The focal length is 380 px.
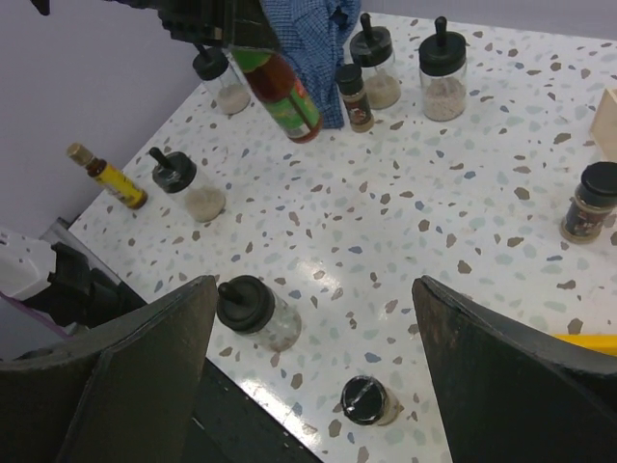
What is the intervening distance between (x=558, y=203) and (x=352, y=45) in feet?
1.182

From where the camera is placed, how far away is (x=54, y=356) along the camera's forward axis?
7.0 centimetres

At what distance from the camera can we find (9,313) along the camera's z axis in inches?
27.30

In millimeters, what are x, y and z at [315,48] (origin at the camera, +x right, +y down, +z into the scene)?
(-1, -333, 666)

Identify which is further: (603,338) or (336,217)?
(336,217)

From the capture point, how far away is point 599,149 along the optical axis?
481 millimetres

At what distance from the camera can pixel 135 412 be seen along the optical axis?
0.275ft

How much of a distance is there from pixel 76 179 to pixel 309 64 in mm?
517

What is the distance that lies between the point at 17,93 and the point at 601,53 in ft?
3.017

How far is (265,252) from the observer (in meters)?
0.570

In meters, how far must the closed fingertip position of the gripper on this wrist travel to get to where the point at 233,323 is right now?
0.278

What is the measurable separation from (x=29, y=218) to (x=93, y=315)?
338 mm

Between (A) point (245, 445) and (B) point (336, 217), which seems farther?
(B) point (336, 217)

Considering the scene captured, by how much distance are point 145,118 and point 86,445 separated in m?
0.857

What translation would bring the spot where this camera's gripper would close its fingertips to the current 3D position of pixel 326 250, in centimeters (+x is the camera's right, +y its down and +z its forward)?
(1.6, 0.0, 38.8)

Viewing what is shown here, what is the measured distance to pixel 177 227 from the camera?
651 millimetres

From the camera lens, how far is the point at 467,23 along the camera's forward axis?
2.205 feet

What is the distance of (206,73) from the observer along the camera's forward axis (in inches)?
26.47

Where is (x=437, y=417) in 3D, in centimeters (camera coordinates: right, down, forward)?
(12.8, 19.1, 39.9)

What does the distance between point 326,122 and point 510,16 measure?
0.361 meters

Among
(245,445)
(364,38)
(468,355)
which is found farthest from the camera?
(364,38)

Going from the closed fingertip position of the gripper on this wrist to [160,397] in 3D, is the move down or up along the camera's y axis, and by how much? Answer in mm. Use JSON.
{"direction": "down", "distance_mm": 23}

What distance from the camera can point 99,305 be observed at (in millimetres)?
536

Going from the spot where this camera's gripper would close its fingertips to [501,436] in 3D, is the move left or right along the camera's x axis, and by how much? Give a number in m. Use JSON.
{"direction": "right", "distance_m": 0.040}

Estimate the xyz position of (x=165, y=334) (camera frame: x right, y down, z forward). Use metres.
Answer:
(-0.040, 0.026, 0.100)

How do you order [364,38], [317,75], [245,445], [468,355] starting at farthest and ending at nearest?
[317,75] → [364,38] → [245,445] → [468,355]
